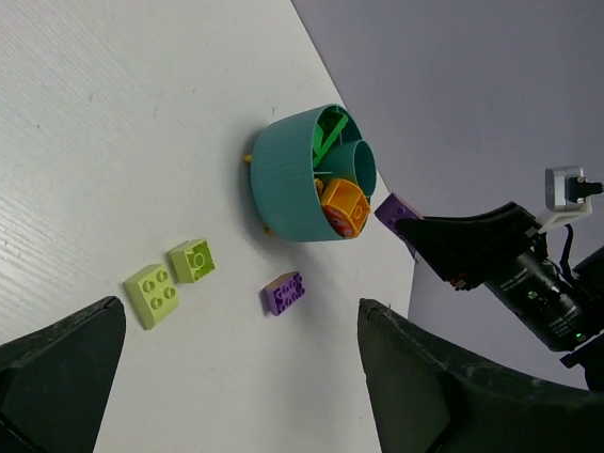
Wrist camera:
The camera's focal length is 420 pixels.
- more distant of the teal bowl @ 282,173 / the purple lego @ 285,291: the purple lego
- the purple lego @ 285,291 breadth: 3.6 centimetres
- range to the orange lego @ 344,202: 41.6 centimetres
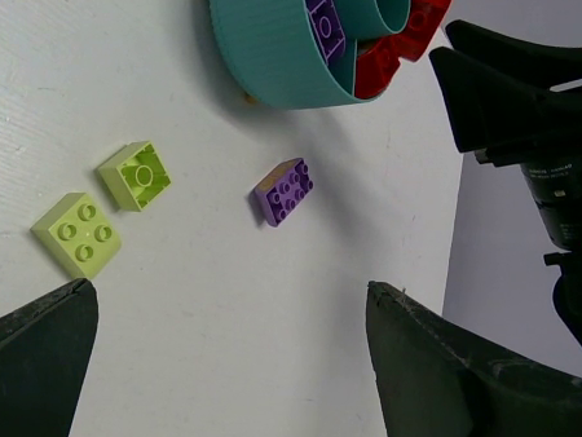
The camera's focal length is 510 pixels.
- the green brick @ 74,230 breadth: 3.6 centimetres
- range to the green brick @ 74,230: 27.6 centimetres
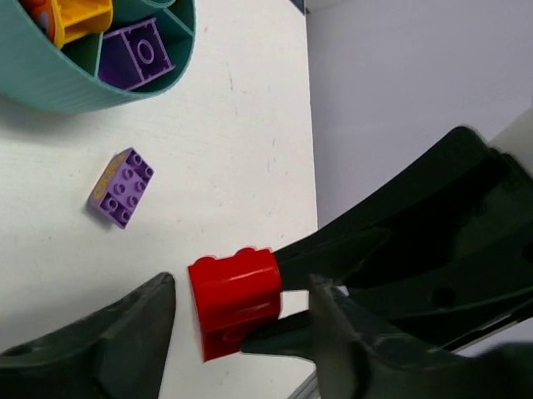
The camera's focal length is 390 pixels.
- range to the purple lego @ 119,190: 30.7 centimetres
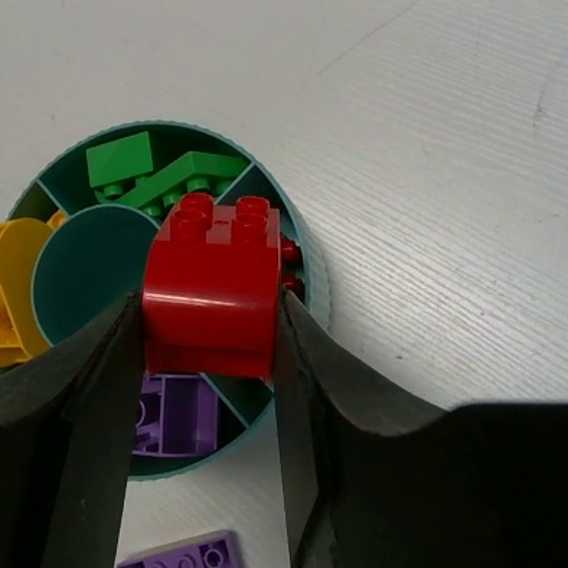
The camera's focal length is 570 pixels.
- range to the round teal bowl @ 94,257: 24.0 centimetres
